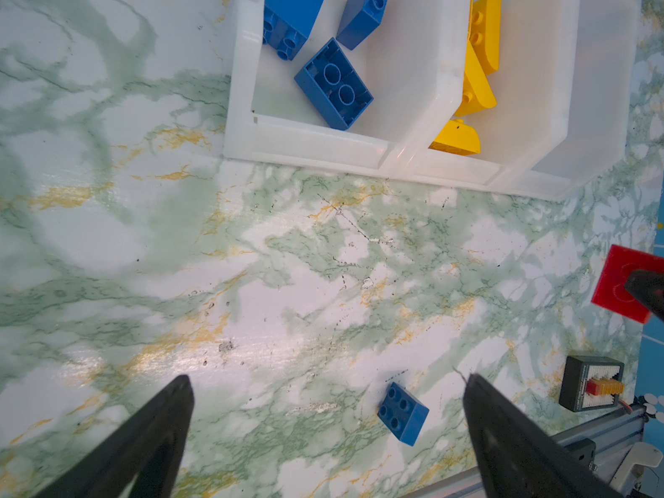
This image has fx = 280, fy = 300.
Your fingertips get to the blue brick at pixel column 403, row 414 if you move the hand 6.7 cm to the right, 15.7 cm down and 8.8 cm forward.
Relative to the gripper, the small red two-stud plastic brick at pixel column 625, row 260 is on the right.
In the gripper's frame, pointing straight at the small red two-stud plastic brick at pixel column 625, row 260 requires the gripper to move down.
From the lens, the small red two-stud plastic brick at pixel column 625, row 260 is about 21.5 cm away.
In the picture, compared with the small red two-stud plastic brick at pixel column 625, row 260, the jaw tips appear lower.
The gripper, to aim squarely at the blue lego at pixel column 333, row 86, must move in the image up.
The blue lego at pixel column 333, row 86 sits 19.8 cm from the camera.
